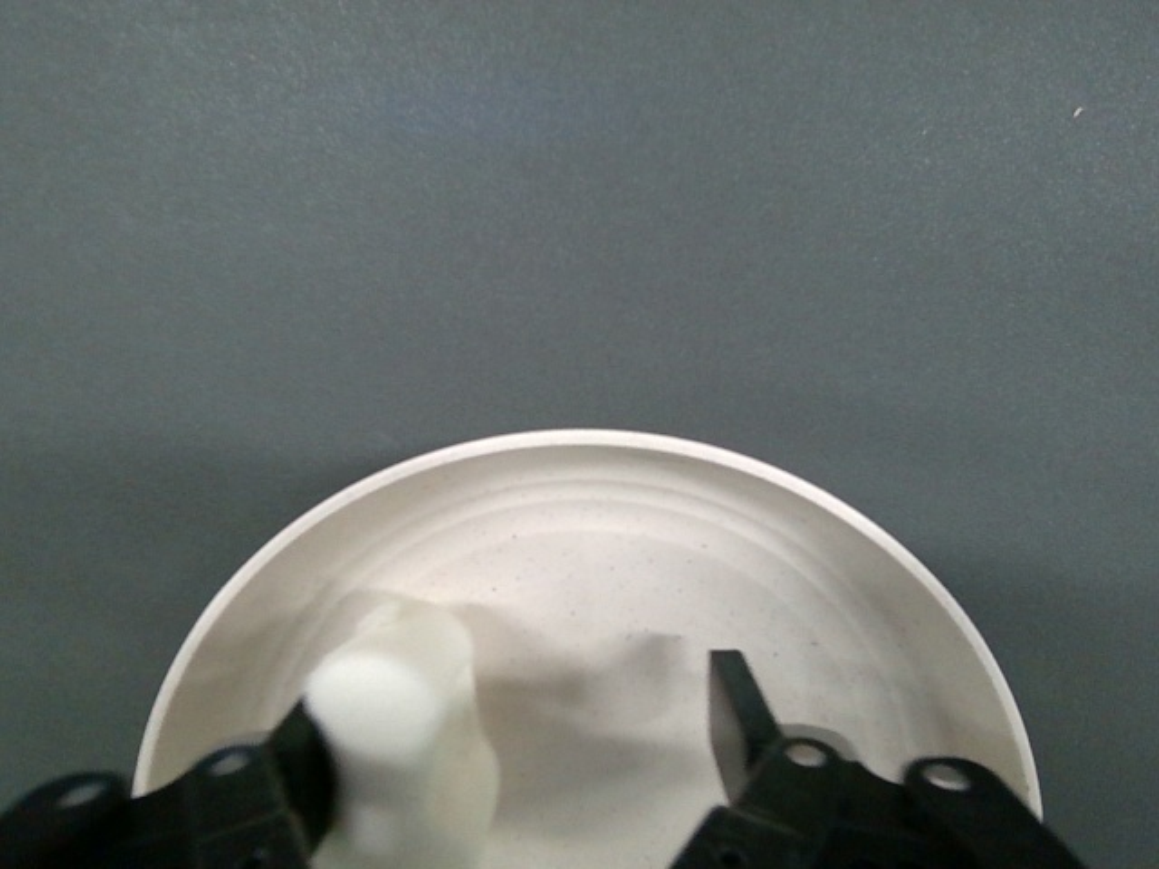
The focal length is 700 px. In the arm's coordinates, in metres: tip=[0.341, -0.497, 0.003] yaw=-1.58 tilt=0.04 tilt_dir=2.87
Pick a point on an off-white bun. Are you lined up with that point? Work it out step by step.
Off-white bun: at (402, 734)
Spot straight below the gripper: (544, 687)
Error right in the image ≈ -0.023 m
Error up in the image ≈ 0.013 m, after correcting for the viewing angle (in raw pixels, the point is below the landing spot)
Image right, in the arm's axes = (cos(yaw), sin(yaw)) = (cos(-1.58), sin(-1.58)) = (-0.009, -1.000)
Image up, in the arm's axes = (-sin(yaw), cos(yaw)) = (1.000, -0.009)
Move = error right × image right + error up × image up = -0.023 × (-0.009, -1.000) + 0.013 × (1.000, -0.009) = (0.013, 0.023) m
Goal = tip + move = (0.341, -0.497) + (0.013, 0.023) = (0.354, -0.474) m
Distance to move = √(0.013² + 0.023²) = 0.026 m
Lined up (within 0.02 m)? 0.026 ≥ 0.02, so no
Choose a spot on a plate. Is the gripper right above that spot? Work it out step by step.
Plate: at (598, 457)
Spot straight below the gripper: (544, 687)
Error right in the image ≈ 0.014 m
Error up in the image ≈ 0.058 m
Image right, in the arm's axes = (cos(yaw), sin(yaw)) = (cos(-1.58), sin(-1.58)) = (-0.009, -1.000)
Image up, in the arm's axes = (-sin(yaw), cos(yaw)) = (1.000, -0.009)
Move = error right × image right + error up × image up = 0.014 × (-0.009, -1.000) + 0.058 × (1.000, -0.009) = (0.058, -0.015) m
Goal = tip + move = (0.341, -0.497) + (0.058, -0.015) = (0.399, -0.512) m
Distance to move = √(0.058² + (-0.015)²) = 0.060 m
Lined up (within 0.02 m)? 0.060 ≥ 0.02, so no
